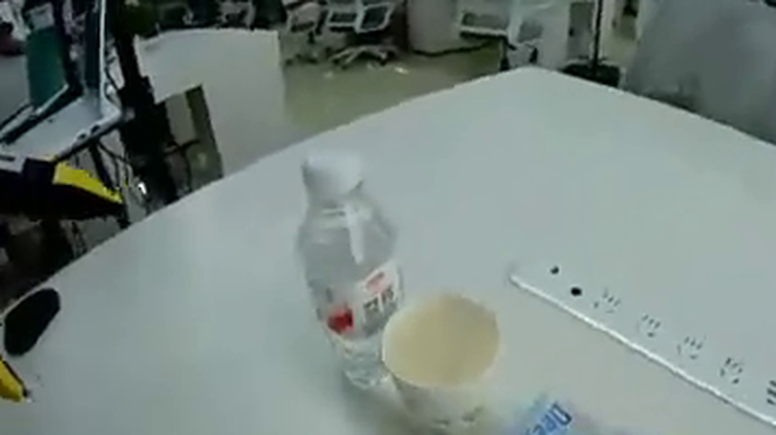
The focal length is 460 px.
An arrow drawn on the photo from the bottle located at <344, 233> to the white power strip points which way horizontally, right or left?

Right.

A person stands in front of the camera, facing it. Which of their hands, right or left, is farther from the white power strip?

Right.

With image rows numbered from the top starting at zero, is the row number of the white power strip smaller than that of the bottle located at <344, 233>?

No.

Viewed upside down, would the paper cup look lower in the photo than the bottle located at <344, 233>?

No.

